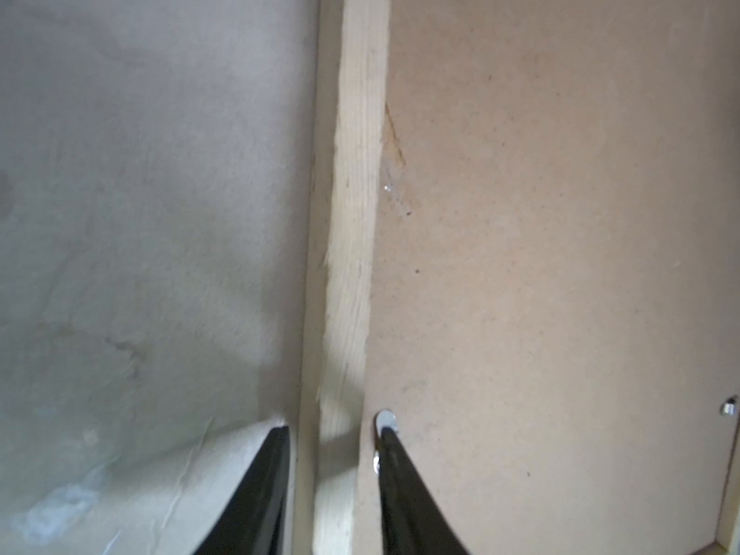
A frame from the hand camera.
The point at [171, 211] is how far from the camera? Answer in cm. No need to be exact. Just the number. 8
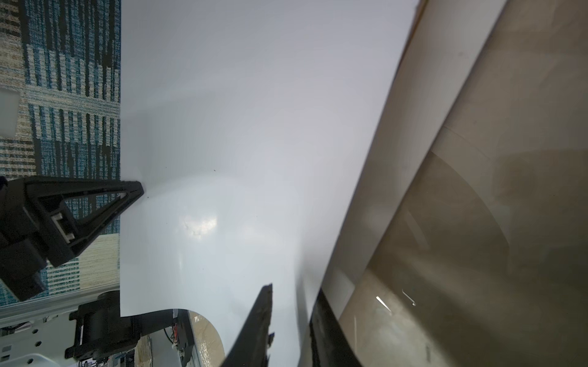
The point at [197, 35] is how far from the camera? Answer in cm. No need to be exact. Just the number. 15
